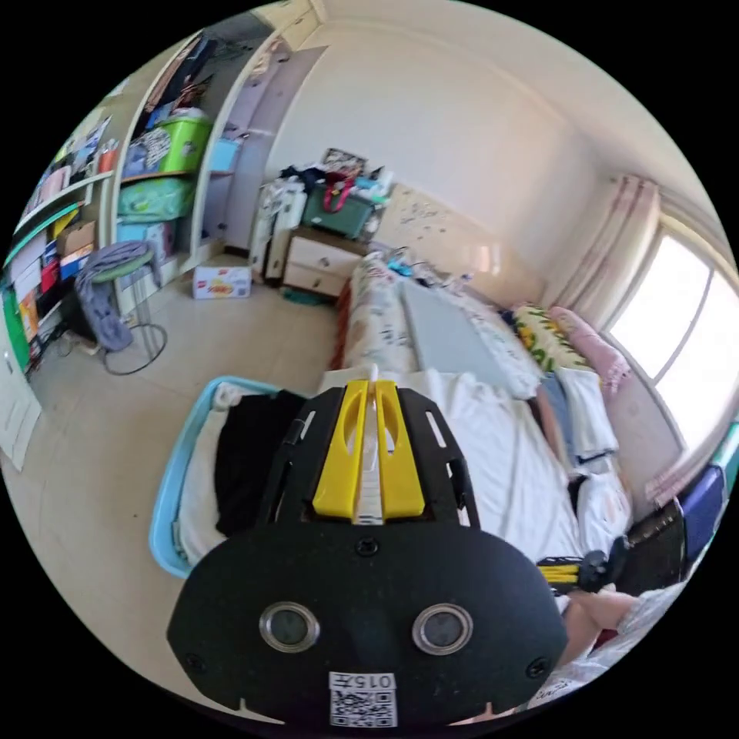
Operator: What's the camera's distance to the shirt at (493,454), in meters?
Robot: ~0.412 m
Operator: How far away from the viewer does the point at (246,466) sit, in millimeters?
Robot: ~384 mm
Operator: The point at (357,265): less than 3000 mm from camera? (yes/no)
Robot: yes
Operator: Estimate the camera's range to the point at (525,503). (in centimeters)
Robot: ~33.3 cm
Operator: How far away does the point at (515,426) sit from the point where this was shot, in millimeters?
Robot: ~519 mm
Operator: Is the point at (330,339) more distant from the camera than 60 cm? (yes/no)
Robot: yes
